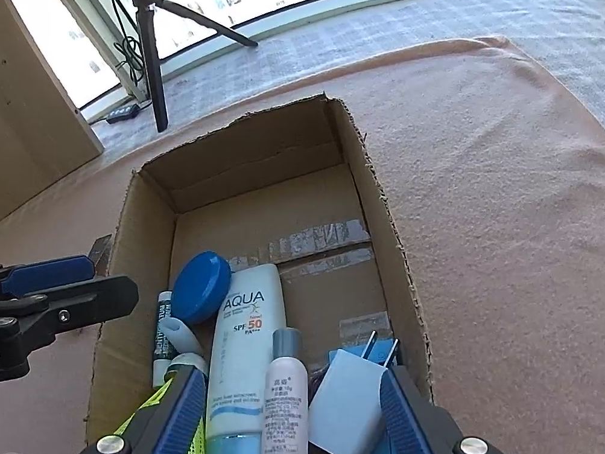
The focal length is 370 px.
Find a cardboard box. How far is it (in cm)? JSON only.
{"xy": [283, 185], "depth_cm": 28.8}
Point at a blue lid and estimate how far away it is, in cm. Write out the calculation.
Pixel: (203, 281)
Opposite edges: (182, 320), (220, 255)
Size in pixels = √((220 - 182)² + (320 - 255)²) = 75 px
Physical size ≈ 4.8 cm
Depth = focal length · physical size / size in pixels = 370 · 4.8 / 75 = 23.7 cm
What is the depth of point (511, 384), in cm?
16.9
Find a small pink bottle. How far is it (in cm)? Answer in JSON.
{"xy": [287, 379], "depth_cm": 17.8}
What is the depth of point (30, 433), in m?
0.262
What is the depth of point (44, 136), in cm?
42.1
